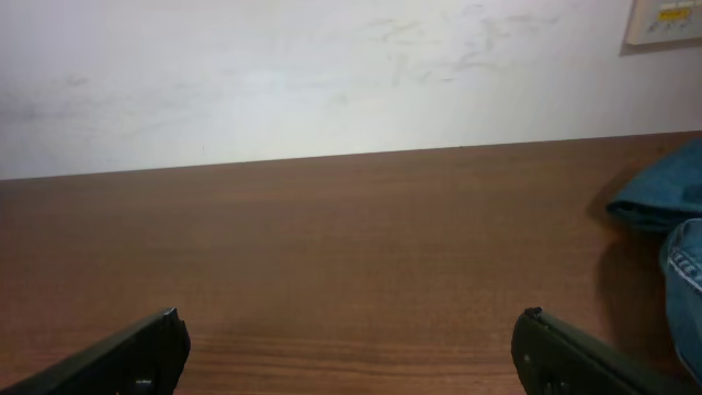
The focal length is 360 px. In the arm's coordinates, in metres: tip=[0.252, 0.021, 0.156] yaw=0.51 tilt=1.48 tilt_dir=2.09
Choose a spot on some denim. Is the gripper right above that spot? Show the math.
Denim: at (656, 203)
Where the gripper would land: below the image
Gap right in the image ≈ 0.274 m
Gap up in the image ≈ 0.219 m
Image right, in the arm's axes = (cos(yaw), sin(yaw)) = (cos(0.51), sin(0.51)) = (0.873, 0.488)
Image up, in the arm's axes = (-sin(yaw), cos(yaw)) = (-0.488, 0.873)
Move = gap right * image right + gap up * image up = 0.274 * (0.873, 0.488) + 0.219 * (-0.488, 0.873) = (0.132, 0.325) m
Target = tip + move = (0.252, 0.021) + (0.132, 0.325) = (0.384, 0.346) m
Distance to move = sqrt(0.132^2 + 0.325^2) = 0.351 m
Lined up (within 0.02 m)? 0.351 >= 0.02, so no
